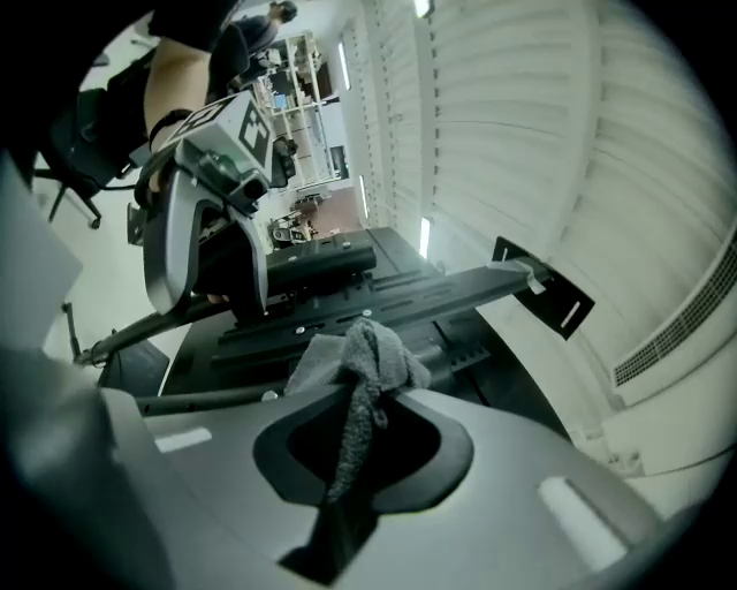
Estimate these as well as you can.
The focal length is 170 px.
[INFO] Euclidean the crumpled grey fabric cloth at x=371, y=349–pixel x=489, y=239: 195 centimeters.
[INFO] Euclidean pixel x=221, y=364–pixel x=281, y=279: 15 centimeters.
[INFO] Euclidean pixel x=389, y=236–pixel x=385, y=191: 358 centimeters.
[INFO] Euclidean pixel x=276, y=228–pixel x=384, y=153: 282 centimeters.
[INFO] farther object (the crumpled grey fabric cloth at x=371, y=349 | pixel x=276, y=228): Pixel x=276, y=228.
[INFO] depth of pixel x=281, y=279: 26 centimeters.
[INFO] pixel x=385, y=191 camera depth: 355 centimeters.
